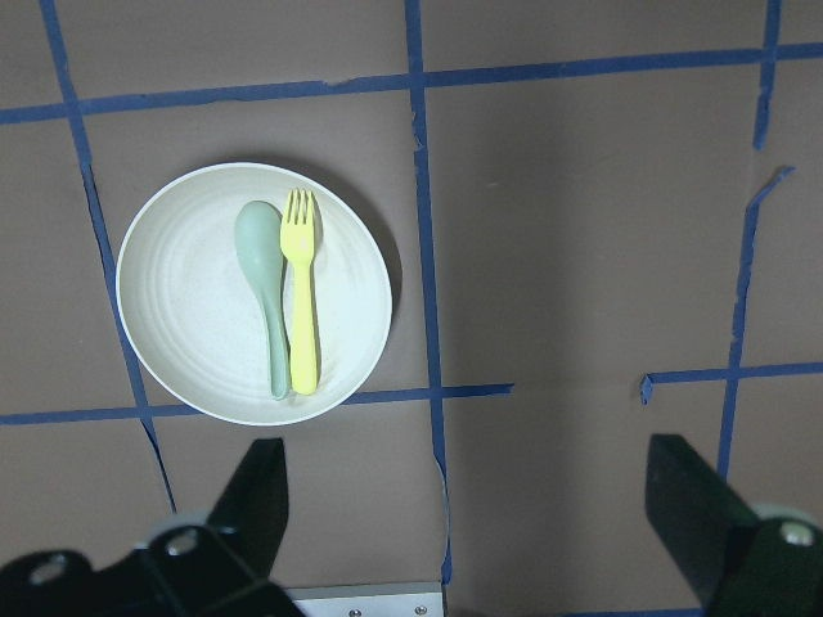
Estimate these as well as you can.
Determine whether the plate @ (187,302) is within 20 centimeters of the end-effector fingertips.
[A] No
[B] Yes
A
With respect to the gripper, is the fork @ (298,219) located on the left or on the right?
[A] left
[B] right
A
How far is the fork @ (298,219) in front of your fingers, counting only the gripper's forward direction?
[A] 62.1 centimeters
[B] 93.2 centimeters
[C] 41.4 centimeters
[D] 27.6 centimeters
D
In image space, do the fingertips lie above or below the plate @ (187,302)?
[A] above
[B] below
B
